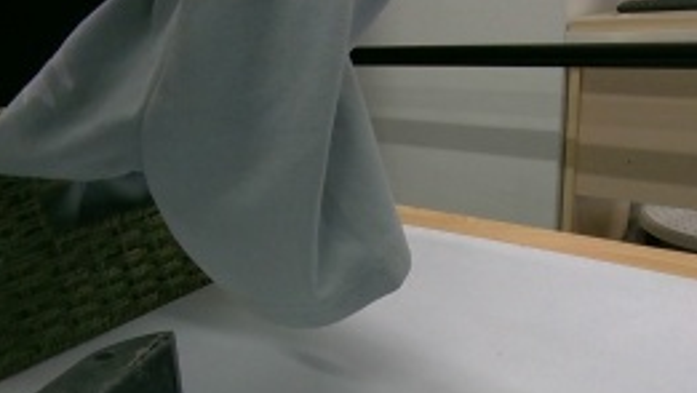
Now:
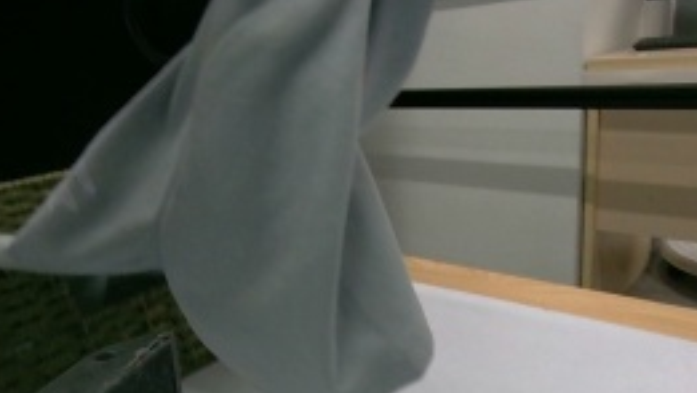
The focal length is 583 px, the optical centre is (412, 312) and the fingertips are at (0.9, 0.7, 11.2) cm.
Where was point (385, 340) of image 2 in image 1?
[365, 249]
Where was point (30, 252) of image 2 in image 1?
[2, 148]
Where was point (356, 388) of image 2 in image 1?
[335, 295]
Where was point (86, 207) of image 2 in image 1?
[64, 102]
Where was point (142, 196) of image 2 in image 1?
[124, 91]
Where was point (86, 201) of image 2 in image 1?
[64, 96]
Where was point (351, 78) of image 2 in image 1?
out of view
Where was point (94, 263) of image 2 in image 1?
[71, 163]
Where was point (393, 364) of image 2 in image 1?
[372, 272]
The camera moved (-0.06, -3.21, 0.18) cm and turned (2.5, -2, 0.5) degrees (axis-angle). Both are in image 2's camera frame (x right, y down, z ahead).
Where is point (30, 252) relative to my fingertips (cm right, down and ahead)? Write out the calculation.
Match in image 1: (2, 148)
Lens distortion: small
Without the rotation = (2, 148) rotated by (-2.5, 2, -0.5) degrees = (35, 182)
Parallax in y = 182 - 252 = -70 px
Pixels from centre = 182 - 312 = -130 px
Depth = (focal length * move down - pixels from centre * move ahead) / parallax = (583 * (-3.21) - (-130) * 0.18) / (-70) = (-1871.43 - (-23.4)) / (-70) = -1848.03 / (-70) = 26.4 cm
Right of the camera ~ -17.5 cm
Down from the camera ~ -2.7 cm
From the fingertips = (right, down, depth) - fingertips = (-17.5, -2.7, 26.4) - (0.9, 0.7, 11.2) = (-18.4, -3.4, 15.2) cm
Would closing now pinch that exact spot? no
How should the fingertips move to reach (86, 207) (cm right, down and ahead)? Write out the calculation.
Match in image 1: (64, 102)
Lens distortion: small
Without the rotation = (64, 102) rotated by (-2.5, 2, -0.5) degrees = (94, 137)
Parallax in y = 137 - 207 = -70 px
Pixels from centre = 137 - 312 = -175 px
Depth = (focal length * move down - pixels from centre * move ahead) / parallax = (583 * (-3.21) - (-175) * 0.18) / (-70) = (-1871.43 - (-31.5)) / (-70) = -1839.93 / (-70) = 26.3 cm
Right of the camera = (x - centre x) * depth / focal length = (86 - 412) * 26.3 / 583 = -14.7 cm
Down from the camera = (y - centre y) * depth / focal length = (207 - 312) * 26.3 / 583 = -4.7 cm
From the fingertips = (right, down, depth) - fingertips = (-14.7, -4.7, 26.3) - (0.9, 0.7, 11.2) = (-15.6, -5.4, 15.1) cm
Would closing now pinch that exact spot? no
